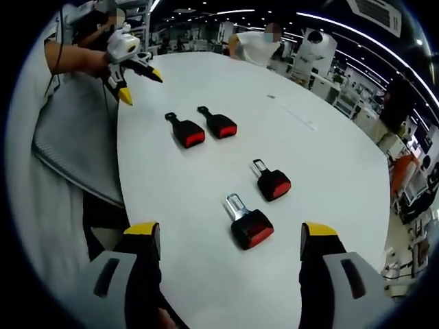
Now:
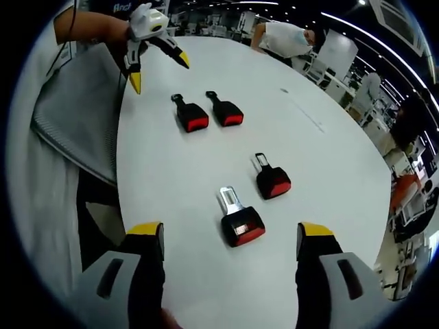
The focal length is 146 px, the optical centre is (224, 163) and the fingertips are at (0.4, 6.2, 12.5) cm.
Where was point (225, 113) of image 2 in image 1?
[219, 126]
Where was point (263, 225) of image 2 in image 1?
[271, 225]
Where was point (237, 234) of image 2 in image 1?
[248, 236]
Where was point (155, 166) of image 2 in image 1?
[159, 183]
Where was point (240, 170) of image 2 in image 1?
[241, 177]
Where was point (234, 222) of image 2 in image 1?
[243, 226]
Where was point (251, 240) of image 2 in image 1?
[262, 240]
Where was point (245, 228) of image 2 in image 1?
[255, 230]
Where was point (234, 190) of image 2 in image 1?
[239, 196]
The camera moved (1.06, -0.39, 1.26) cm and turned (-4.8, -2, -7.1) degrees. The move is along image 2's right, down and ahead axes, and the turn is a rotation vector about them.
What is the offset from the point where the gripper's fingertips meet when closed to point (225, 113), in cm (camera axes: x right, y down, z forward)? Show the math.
Match in image 1: (219, 126)
Lens distortion: small
Corrected for the turn = (219, 126) rotated by (4.8, 2, 7.1) degrees = (230, 113)
Disparity in x = 230 − 225 = 5 px, too small to triangulate
Estimated depth ≈ 31.4 cm
Right of the camera ≈ 0.2 cm
Down from the camera ≈ -11.3 cm
From the fingertips = (right, down, depth) − fingertips = (0.2, -11.3, 31.4) − (0.4, 6.2, 12.5) = (-0.2, -17.5, 18.9) cm
Is that point where the fingertips would close? no
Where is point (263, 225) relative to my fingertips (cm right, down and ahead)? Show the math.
Match in image 1: (271, 225)
Lens distortion: small
Corrected for the turn = (271, 225) rotated by (4.8, 2, 7.1) degrees = (268, 217)
Disparity in y = 217 − 225 = -8 px, too small to triangulate
Estimated depth ≈ 18.8 cm
Right of the camera ≈ 5.6 cm
Down from the camera ≈ 8.8 cm
From the fingertips = (right, down, depth) − fingertips = (5.6, 8.8, 18.8) − (0.4, 6.2, 12.5) = (5.2, 2.6, 6.3) cm
Is that point where the fingertips would close? no
